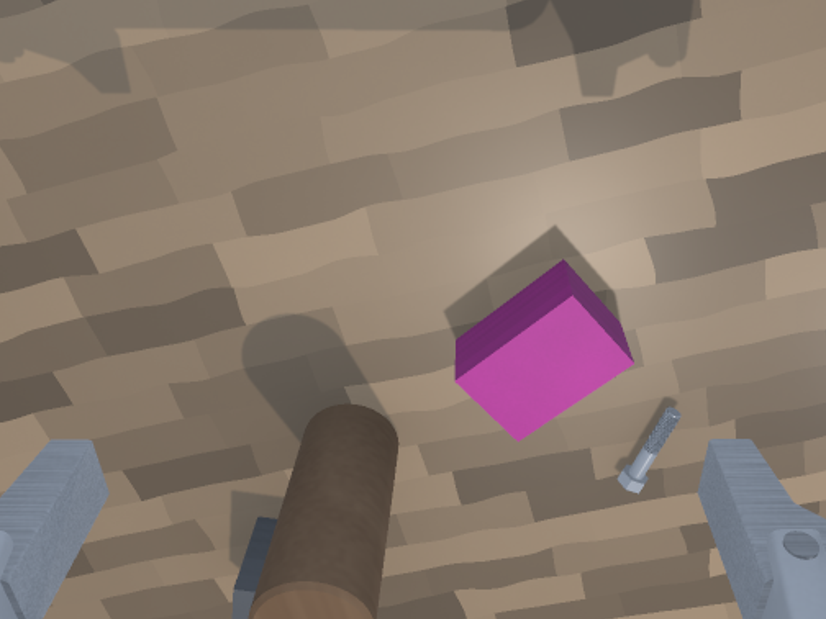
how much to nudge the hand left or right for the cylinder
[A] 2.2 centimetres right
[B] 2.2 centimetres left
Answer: B
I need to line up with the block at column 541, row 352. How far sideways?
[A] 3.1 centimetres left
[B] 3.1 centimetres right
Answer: B
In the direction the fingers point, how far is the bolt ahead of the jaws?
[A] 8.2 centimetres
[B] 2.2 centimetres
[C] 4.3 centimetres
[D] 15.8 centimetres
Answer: A
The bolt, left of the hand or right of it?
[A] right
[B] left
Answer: A
